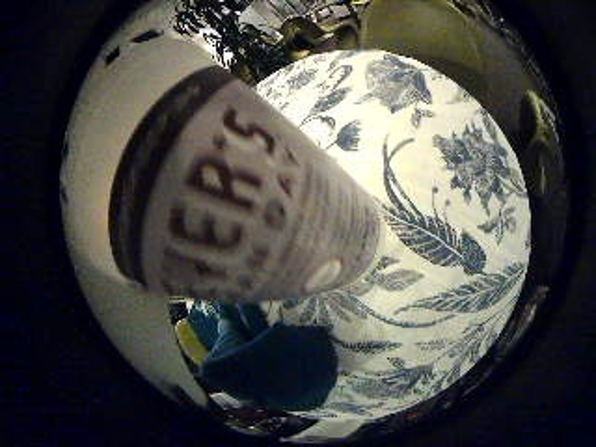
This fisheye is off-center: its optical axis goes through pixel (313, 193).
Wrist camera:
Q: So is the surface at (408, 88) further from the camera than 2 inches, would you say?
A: yep
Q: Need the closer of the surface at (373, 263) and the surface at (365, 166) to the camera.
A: the surface at (373, 263)
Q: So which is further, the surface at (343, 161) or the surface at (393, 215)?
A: the surface at (343, 161)
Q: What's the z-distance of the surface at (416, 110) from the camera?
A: 4.4 inches
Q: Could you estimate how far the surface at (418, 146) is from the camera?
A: 4.1 inches
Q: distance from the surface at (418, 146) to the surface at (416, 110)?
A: 1.7 inches
